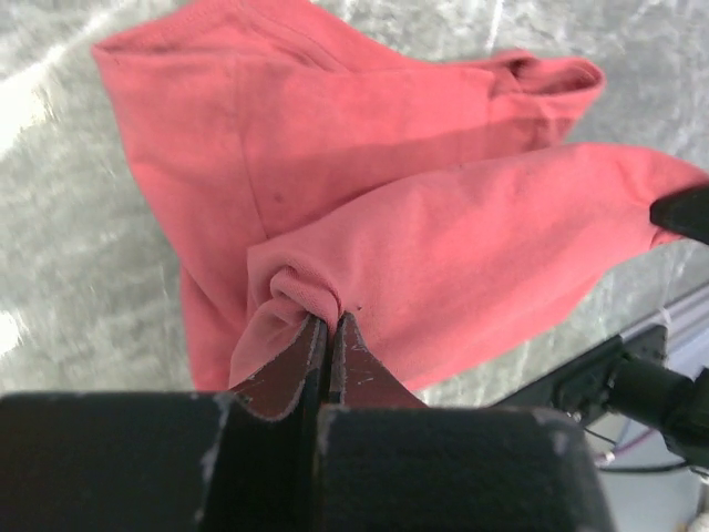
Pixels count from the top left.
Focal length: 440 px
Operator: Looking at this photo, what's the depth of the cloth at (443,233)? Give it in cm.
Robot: about 19.2 centimeters
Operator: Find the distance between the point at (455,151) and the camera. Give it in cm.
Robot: about 28.6 centimeters
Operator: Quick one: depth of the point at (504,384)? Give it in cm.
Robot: about 38.3 centimeters
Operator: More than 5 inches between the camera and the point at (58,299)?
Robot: yes
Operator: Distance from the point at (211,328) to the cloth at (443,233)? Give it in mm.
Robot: about 126 millimeters
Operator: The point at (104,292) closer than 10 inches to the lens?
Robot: yes
